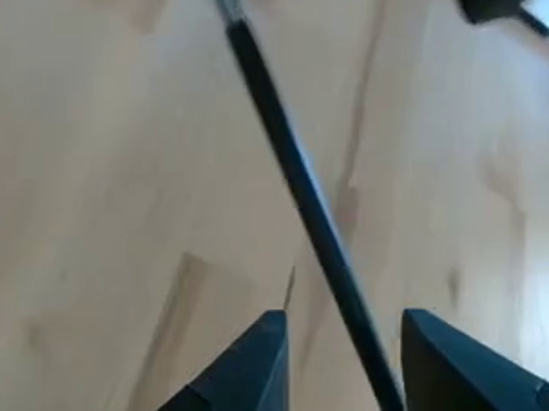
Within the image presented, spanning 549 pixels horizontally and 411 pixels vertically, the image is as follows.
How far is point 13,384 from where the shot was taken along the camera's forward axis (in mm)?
174

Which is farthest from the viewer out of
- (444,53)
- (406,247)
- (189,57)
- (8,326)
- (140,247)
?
(444,53)

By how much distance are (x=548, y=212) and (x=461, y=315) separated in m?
0.11

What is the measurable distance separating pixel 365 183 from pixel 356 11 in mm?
102

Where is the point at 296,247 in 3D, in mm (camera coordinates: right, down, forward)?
(9, 17, 242)

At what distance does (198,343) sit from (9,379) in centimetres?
6.1

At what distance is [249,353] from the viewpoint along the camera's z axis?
85 mm

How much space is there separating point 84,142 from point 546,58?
1.079 ft

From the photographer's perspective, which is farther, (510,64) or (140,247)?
(510,64)

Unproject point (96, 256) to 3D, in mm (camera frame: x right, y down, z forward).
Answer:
(-59, 17, 200)

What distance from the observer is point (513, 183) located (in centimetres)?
33.3

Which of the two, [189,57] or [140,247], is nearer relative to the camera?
[140,247]

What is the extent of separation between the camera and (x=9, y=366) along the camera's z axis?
175 millimetres

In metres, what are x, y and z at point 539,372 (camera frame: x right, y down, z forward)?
(0.133, 0.084, 0.287)

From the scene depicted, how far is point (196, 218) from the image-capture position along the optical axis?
0.736ft

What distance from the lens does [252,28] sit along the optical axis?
27.6 centimetres

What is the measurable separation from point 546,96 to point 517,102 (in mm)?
36

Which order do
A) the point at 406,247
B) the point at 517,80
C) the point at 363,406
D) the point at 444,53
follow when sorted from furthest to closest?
1. the point at 517,80
2. the point at 444,53
3. the point at 406,247
4. the point at 363,406

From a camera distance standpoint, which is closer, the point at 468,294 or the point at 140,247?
the point at 140,247

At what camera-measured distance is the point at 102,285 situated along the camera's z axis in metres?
0.20

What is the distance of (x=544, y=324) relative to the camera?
30.2 cm

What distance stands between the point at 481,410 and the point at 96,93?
19.1cm

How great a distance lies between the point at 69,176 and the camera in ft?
0.68
